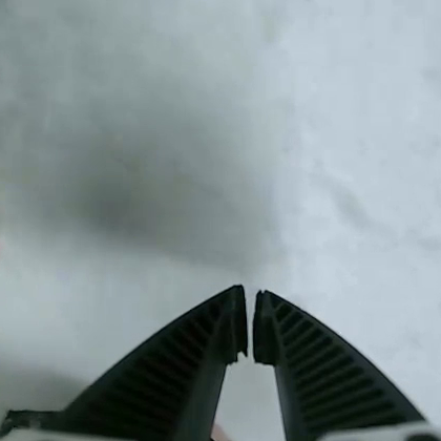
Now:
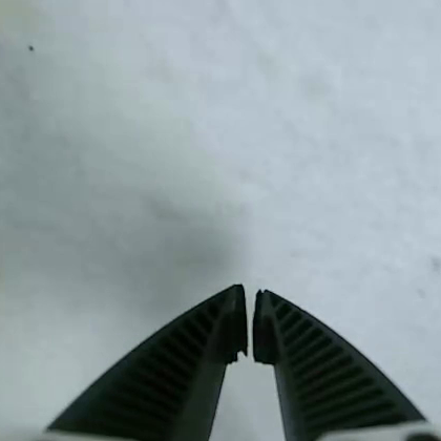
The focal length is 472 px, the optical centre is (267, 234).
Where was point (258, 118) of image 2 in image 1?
out of view
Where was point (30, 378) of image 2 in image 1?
[110, 323]
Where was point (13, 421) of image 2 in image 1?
[66, 356]
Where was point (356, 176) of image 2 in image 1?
out of view
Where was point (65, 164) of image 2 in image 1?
[272, 131]
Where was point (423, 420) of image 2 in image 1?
on the gripper
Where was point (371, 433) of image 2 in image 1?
on the gripper
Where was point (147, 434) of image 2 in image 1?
on the gripper
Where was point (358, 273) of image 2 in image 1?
out of view
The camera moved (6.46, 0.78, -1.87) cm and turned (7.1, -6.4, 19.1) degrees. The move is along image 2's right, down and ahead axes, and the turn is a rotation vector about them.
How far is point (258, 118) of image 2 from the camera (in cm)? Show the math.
Same point in image 1: out of view, so can't triangulate
Depth ≈ 12.5 cm
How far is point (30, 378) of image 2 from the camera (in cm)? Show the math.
Same point in image 1: (110, 323)
Lens distortion: small
With the camera's turn undone = (110, 323) rotated by (-7.1, 6.4, -19.1) degrees = (208, 420)
Shift in x = 208 − 30 = 178 px
Pixels from centre = 208 − 267 = -59 px
Depth = (focal length × move right − pixels from centre × move ahead) / shift = (472 × 6.46 − (-59) × (-1.87)) / 178 = (3049.12 − 110.33) / 178 = 2938.79 / 178 = 16.5 cm
